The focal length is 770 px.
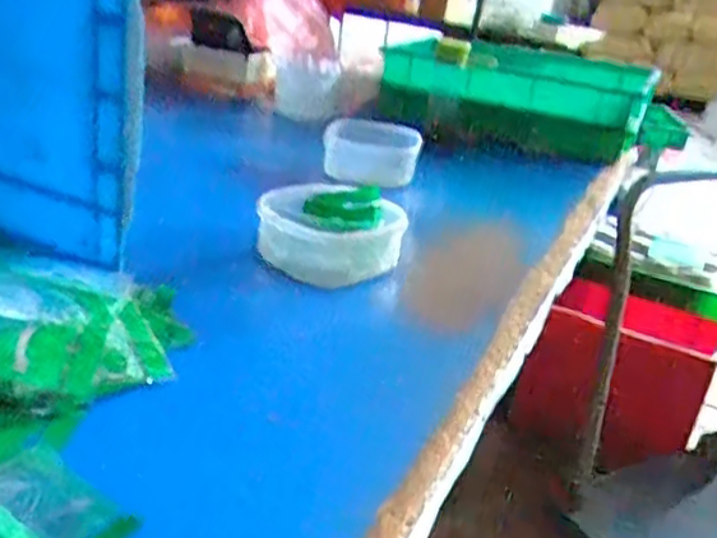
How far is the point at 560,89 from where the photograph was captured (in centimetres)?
158.2

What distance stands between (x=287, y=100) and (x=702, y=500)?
1220mm

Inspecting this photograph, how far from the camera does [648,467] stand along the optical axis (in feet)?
5.158

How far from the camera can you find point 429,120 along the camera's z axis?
213.4cm

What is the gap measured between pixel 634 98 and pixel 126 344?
1.255 meters

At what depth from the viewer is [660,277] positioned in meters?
1.911

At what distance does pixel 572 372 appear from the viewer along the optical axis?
1.622 m

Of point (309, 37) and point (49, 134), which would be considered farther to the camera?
point (309, 37)

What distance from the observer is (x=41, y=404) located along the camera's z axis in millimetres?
611

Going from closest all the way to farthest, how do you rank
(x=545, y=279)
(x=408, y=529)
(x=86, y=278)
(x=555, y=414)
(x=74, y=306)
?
(x=408, y=529)
(x=74, y=306)
(x=86, y=278)
(x=545, y=279)
(x=555, y=414)

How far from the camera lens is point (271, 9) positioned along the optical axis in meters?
2.012

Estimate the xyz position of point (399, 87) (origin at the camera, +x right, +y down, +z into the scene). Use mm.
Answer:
(114, -498, 2098)

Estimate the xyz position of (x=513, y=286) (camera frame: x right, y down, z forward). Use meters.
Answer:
(0.196, 0.022, 0.968)

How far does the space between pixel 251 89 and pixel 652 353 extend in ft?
3.513

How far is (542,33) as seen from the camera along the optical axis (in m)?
2.281

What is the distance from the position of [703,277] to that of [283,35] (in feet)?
4.022

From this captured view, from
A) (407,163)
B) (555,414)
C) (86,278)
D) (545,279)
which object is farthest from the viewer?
(555,414)

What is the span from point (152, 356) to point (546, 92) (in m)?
1.172

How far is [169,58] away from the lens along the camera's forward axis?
1.934m

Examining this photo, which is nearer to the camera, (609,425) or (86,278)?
(86,278)

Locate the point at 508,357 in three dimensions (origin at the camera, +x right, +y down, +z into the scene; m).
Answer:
(0.163, 0.096, 0.832)

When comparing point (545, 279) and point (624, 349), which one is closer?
point (545, 279)

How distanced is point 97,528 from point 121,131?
0.455m
